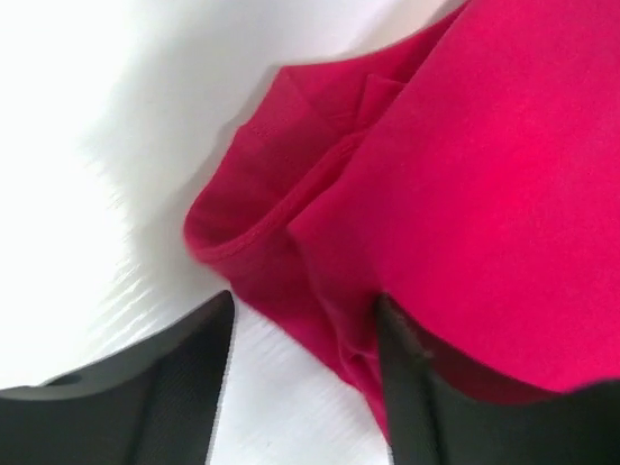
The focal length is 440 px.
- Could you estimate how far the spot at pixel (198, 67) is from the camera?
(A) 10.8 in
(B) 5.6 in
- (B)
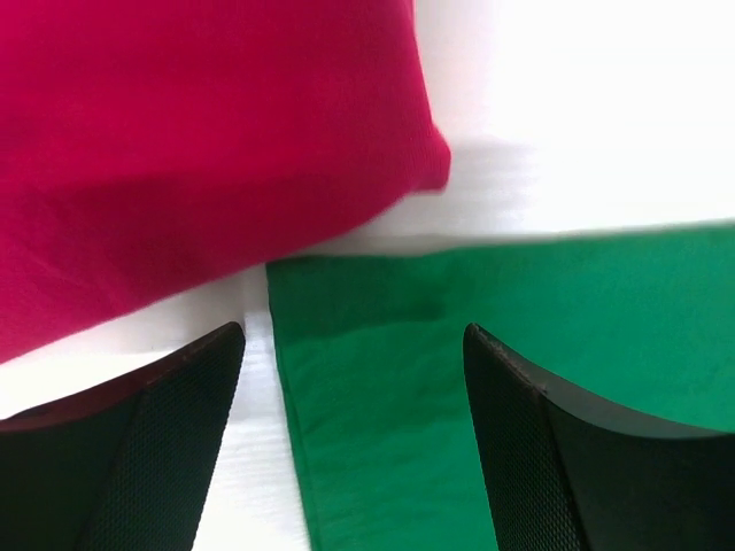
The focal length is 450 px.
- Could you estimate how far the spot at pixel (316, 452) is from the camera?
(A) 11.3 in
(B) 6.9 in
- (B)
